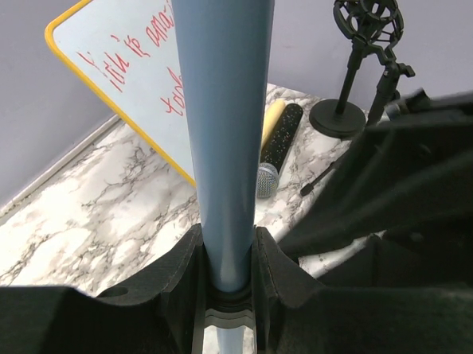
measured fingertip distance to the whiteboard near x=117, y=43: 368 millimeters
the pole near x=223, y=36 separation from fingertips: 103 millimeters
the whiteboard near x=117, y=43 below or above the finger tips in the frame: above
